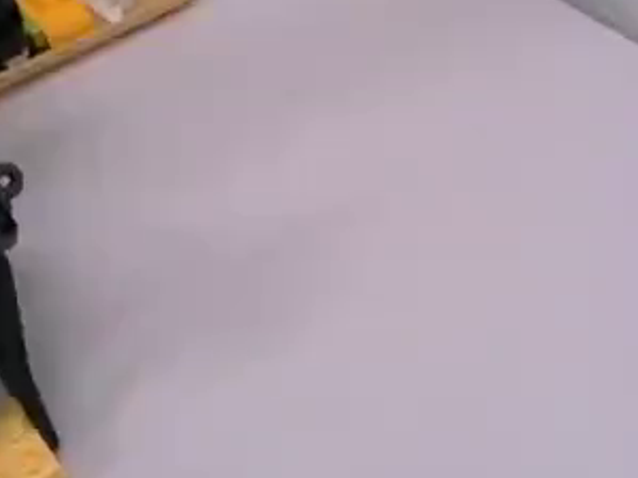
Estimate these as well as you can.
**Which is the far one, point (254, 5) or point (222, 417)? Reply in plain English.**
Between point (222, 417) and point (254, 5), the one that lies farther from the camera is point (254, 5).

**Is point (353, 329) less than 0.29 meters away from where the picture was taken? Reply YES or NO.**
NO

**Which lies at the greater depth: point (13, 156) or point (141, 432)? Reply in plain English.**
Ranking point (13, 156) and point (141, 432) by depth, the farther comes out as point (13, 156).

